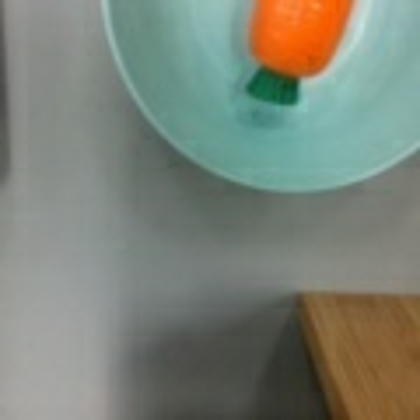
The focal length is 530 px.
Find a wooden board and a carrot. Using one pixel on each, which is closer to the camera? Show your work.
Wooden board: pixel (369, 351), depth ≈ 21.8 cm
Carrot: pixel (299, 29), depth ≈ 18.3 cm
Compare the depths: 18.3 < 21.8
Answer: carrot
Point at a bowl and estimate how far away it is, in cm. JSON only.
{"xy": [201, 131], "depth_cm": 19.8}
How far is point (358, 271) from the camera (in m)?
0.259
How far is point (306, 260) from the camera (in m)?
0.255
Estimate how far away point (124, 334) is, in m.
0.263
